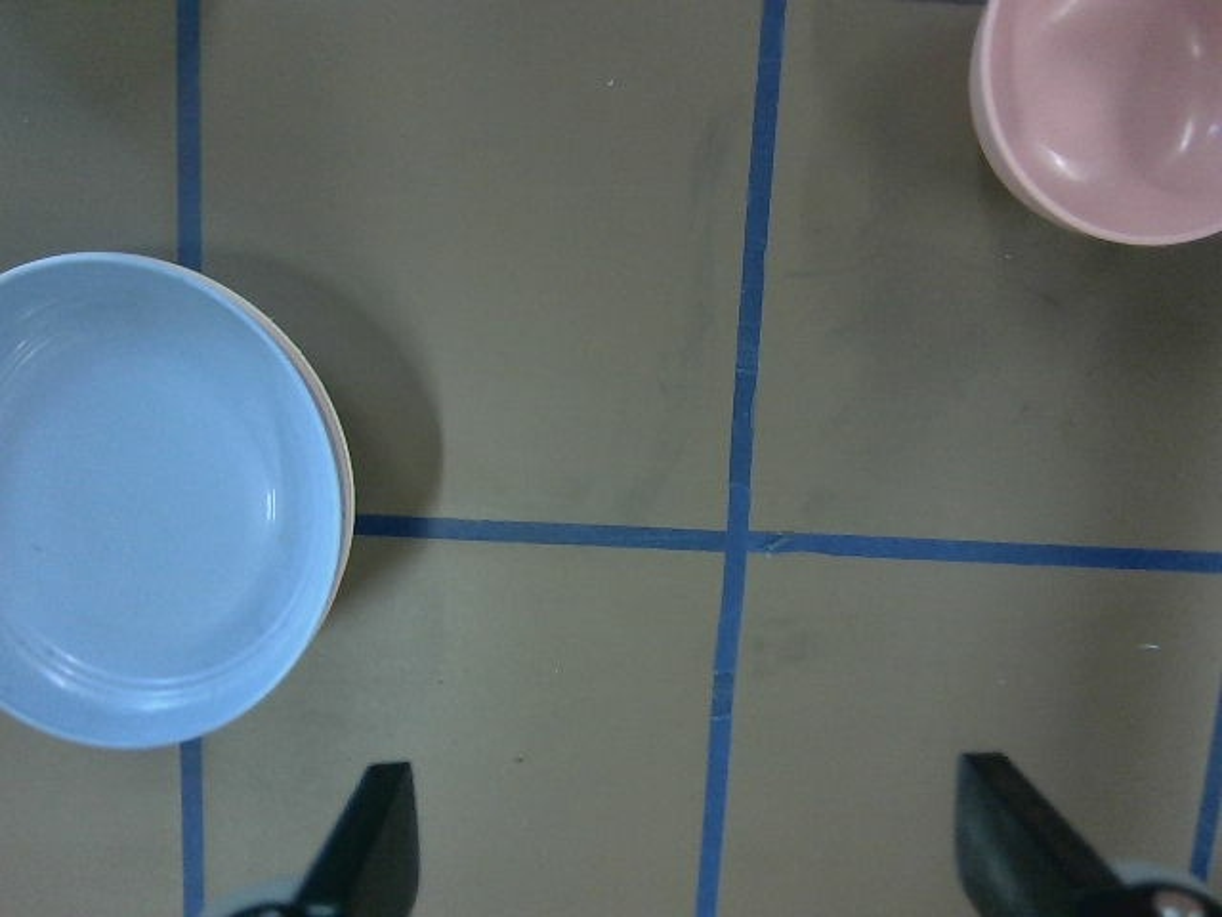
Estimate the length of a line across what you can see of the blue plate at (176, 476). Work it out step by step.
Real span ≈ 19.8 cm
Edge pixels: (176, 266), (176, 740)
Span in pixels = 740 - 266 = 474 px
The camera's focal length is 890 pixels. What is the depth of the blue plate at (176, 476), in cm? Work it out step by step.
Distance = focal length * real span / span in pixels = 890 * 19.8 / 474 = 37.2 cm
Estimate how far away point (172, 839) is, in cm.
42.1
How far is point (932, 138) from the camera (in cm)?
37.9
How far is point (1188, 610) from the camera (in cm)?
40.9
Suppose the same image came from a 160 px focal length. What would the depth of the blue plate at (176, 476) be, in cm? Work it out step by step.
Distance = focal length * real span / span in pixels = 160 * 19.8 / 474 = 6.7 cm
